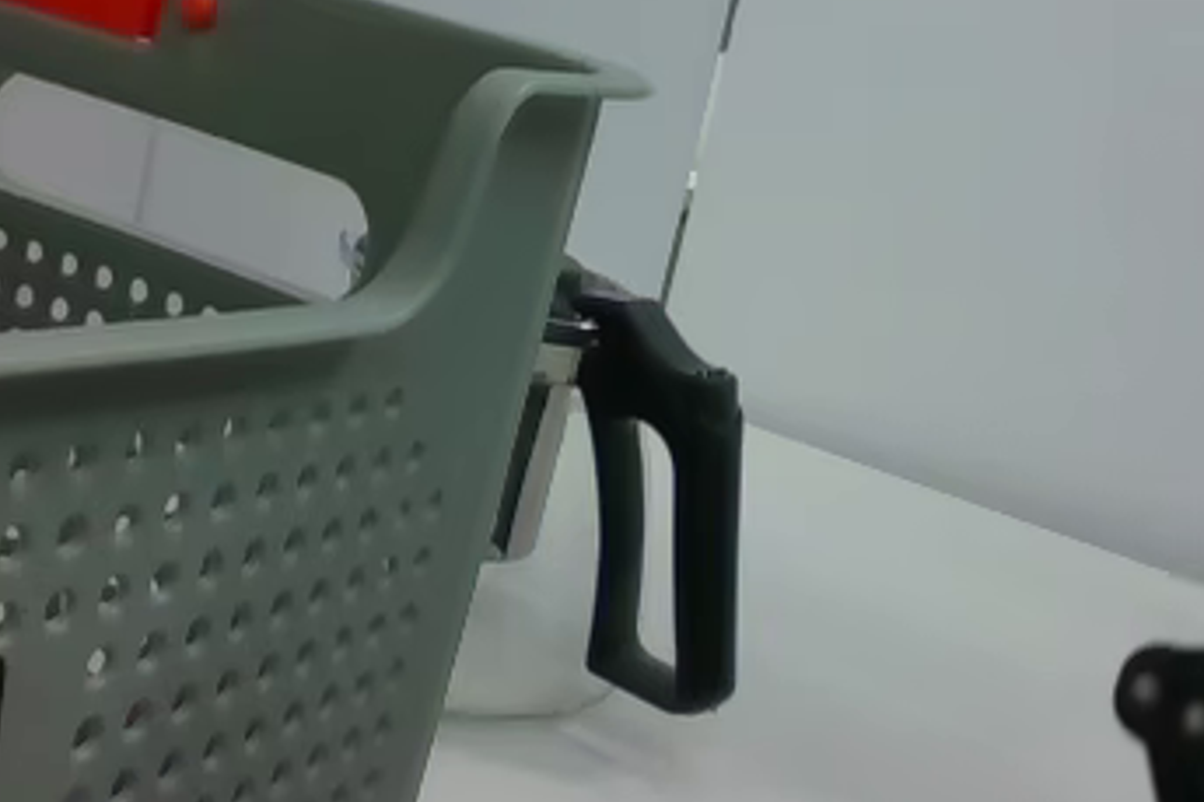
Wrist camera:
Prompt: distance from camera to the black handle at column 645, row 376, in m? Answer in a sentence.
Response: The black handle at column 645, row 376 sits 0.556m from the camera.

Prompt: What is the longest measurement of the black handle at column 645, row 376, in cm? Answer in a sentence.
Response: The longest measurement of the black handle at column 645, row 376 is around 10.9cm.

